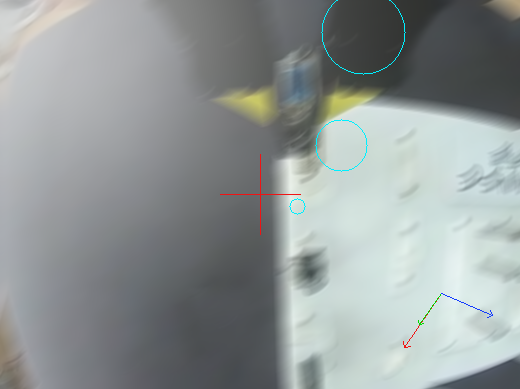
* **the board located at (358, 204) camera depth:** 18.5 cm
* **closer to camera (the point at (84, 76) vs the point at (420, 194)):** the point at (420, 194)
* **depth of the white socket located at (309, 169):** 13.4 cm
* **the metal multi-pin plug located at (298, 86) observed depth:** 10.0 cm
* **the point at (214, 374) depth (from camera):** 20.2 cm
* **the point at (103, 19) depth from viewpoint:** 23.7 cm
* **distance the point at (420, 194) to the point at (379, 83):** 13.7 cm
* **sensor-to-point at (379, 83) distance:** 7.7 cm
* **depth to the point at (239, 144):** 20.6 cm
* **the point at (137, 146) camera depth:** 21.8 cm
